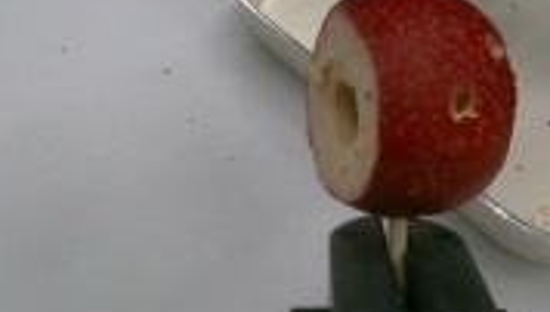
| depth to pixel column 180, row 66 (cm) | 20.9 |
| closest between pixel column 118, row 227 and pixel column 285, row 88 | pixel column 118, row 227 |
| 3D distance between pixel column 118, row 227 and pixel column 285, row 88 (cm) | 6.7 |
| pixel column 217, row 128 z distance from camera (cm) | 19.3 |
